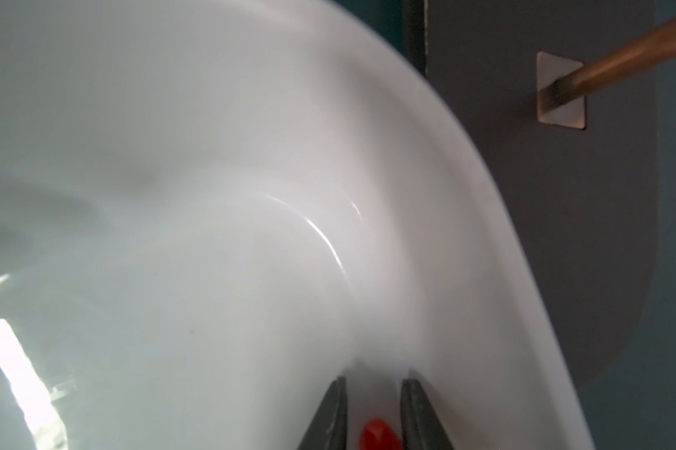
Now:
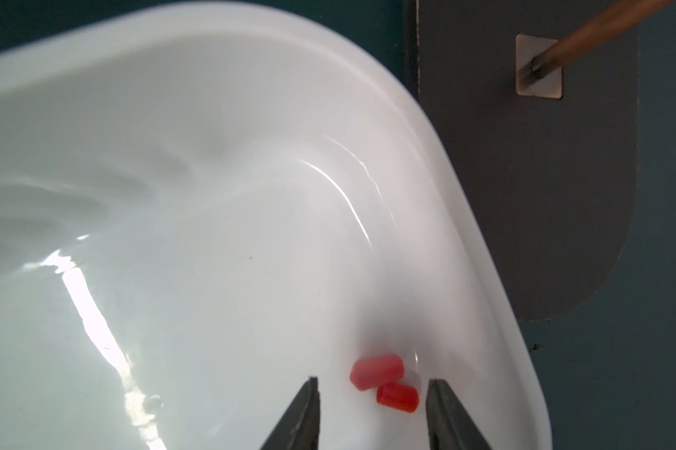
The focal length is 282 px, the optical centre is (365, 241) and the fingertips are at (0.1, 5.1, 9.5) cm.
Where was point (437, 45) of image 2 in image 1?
[452, 55]
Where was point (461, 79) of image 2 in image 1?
[478, 99]
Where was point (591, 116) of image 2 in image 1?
[613, 151]
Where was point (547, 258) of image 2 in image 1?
[571, 314]
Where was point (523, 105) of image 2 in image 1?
[544, 135]
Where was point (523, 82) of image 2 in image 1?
[544, 107]
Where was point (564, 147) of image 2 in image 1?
[586, 185]
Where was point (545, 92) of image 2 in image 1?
[568, 121]
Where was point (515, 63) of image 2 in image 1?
[536, 84]
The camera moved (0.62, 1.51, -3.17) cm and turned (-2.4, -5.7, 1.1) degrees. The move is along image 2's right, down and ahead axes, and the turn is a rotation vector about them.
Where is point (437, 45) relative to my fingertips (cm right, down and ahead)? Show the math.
Match in image 1: (452, 55)
Lens distortion: small
With the camera's turn undone = (452, 55) rotated by (2.4, 5.7, -1.1) degrees = (483, 28)
Shift in x = 483 - 437 = 46 px
Pixels from centre = 483 - 365 = 118 px
Depth = (focal length · move right - pixels from centre · move ahead) / shift = (282 · 0.62 - 118 · (-3.17)) / 46 = (174.84 - (-374.06)) / 46 = 548.9 / 46 = 11.9 cm
Right of the camera ≈ 3.0 cm
Down from the camera ≈ -7.7 cm
From the fingertips = (right, down, depth) - fingertips = (3.0, -7.7, 11.9) - (0.1, 5.1, 9.5) = (2.9, -12.8, 2.4) cm
Is that point where the fingertips would close? no
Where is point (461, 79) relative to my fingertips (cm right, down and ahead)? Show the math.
Match in image 1: (478, 99)
Lens distortion: small
With the camera's turn undone = (478, 99) rotated by (2.4, 5.7, -1.1) degrees = (512, 74)
Shift in x = 512 - 461 = 51 px
Pixels from centre = 512 - 365 = 147 px
Depth = (focal length · move right - pixels from centre · move ahead) / shift = (282 · 0.62 - 147 · (-3.17)) / 51 = (174.84 - (-465.99)) / 51 = 640.83 / 51 = 12.6 cm
Right of the camera ≈ 4.3 cm
Down from the camera ≈ -6.7 cm
From the fingertips = (right, down, depth) - fingertips = (4.3, -6.7, 12.6) - (0.1, 5.1, 9.5) = (4.2, -11.8, 3.1) cm
Is that point where the fingertips would close? no
